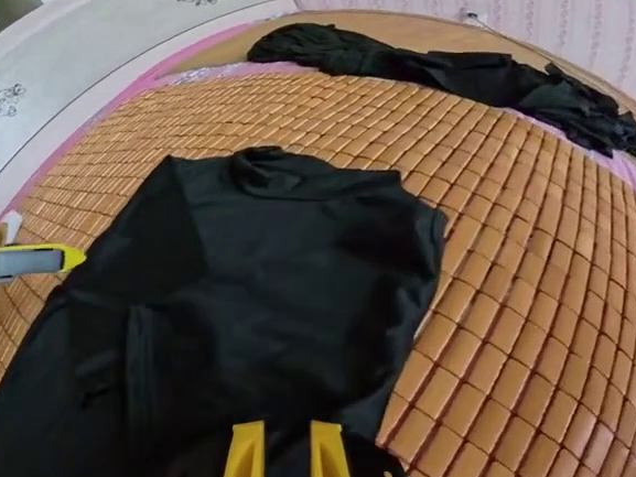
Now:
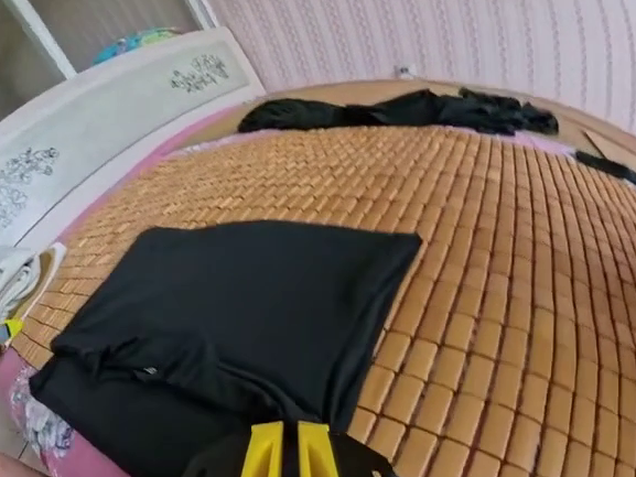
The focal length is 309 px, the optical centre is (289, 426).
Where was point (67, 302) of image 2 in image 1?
[11, 319]
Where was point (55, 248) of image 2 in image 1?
[6, 221]
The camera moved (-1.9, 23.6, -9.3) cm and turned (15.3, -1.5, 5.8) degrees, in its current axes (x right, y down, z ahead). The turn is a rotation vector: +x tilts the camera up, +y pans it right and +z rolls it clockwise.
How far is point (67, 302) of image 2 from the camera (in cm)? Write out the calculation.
Match in image 1: (11, 319)
Lens distortion: too large to triangulate
Estimated depth ≈ 52.5 cm
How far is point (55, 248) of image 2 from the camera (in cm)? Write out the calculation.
Match in image 1: (6, 221)
Lens distortion: too large to triangulate
Estimated depth ≈ 65.8 cm
